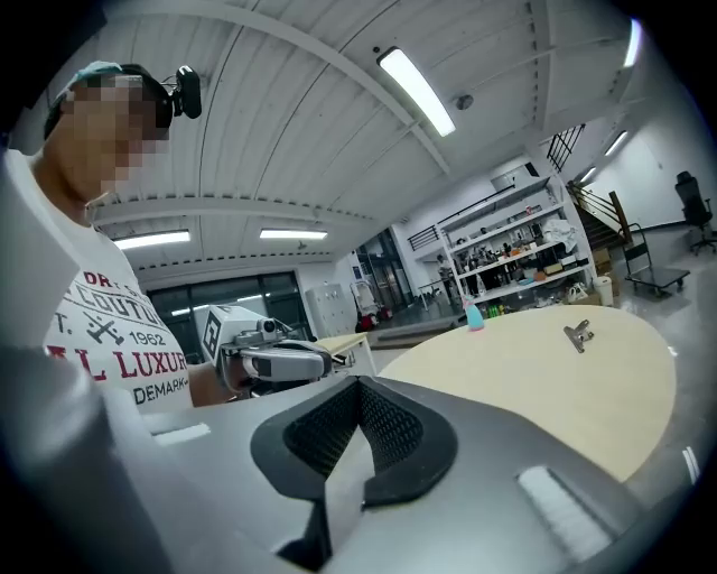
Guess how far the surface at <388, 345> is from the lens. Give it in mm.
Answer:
3412 mm
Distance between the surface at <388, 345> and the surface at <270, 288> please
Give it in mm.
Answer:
3103 mm
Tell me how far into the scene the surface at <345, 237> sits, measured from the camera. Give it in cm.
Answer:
405.0 cm
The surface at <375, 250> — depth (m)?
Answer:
5.228 m
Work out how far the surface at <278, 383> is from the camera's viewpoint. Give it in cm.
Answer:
15.4 cm
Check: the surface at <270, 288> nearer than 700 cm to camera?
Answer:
yep
